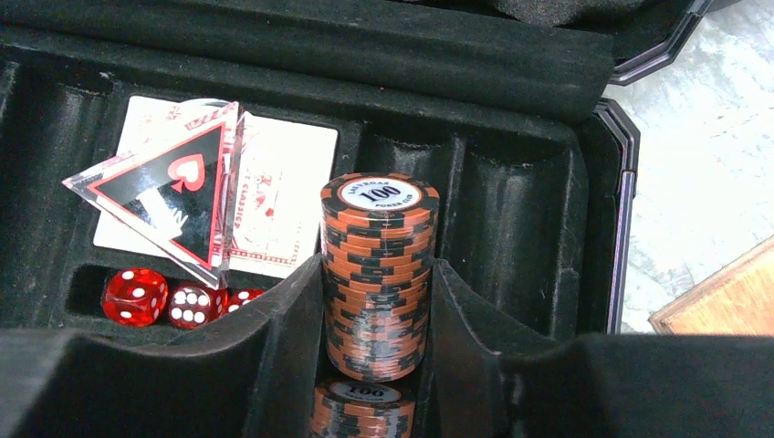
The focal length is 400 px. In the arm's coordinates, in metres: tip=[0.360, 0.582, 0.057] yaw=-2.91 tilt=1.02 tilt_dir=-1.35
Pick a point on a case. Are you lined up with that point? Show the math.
Case: pixel (455, 91)
Spot straight below the gripper: (378, 266)
Offset right in the picture: about 0.029 m
Offset up in the picture: about 0.066 m
Picture right, in the arm's axes = (cos(yaw), sin(yaw)) = (cos(-2.91), sin(-2.91)) = (-0.973, -0.230)
Picture up, in the arm's axes = (-sin(yaw), cos(yaw)) = (0.230, -0.973)
Move = offset right * picture right + offset up * picture up = 0.029 * (-0.973, -0.230) + 0.066 * (0.230, -0.973) = (-0.013, -0.071) m
Target = tip + move = (0.360, 0.582) + (-0.013, -0.071) = (0.347, 0.511) m
Distance to move = sqrt((-0.013)^2 + (-0.071)^2) = 0.072 m
Lined up (within 0.02 m)? 0.072 >= 0.02, so no
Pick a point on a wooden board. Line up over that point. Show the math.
Wooden board: pixel (726, 306)
Spot straight below the gripper: (378, 266)
Offset right in the picture: about 0.158 m
Offset up in the picture: about -0.018 m
Picture right, in the arm's axes = (cos(yaw), sin(yaw)) = (cos(-2.91), sin(-2.91)) = (-0.973, -0.230)
Picture up, in the arm's axes = (-sin(yaw), cos(yaw)) = (0.230, -0.973)
Move = offset right * picture right + offset up * picture up = 0.158 * (-0.973, -0.230) + (-0.018) * (0.230, -0.973) = (-0.158, -0.019) m
Target = tip + move = (0.360, 0.582) + (-0.158, -0.019) = (0.202, 0.563) m
Distance to move = sqrt((-0.158)^2 + (-0.019)^2) = 0.159 m
Lined up before moving (within 0.02 m)? 0.159 >= 0.02, so no
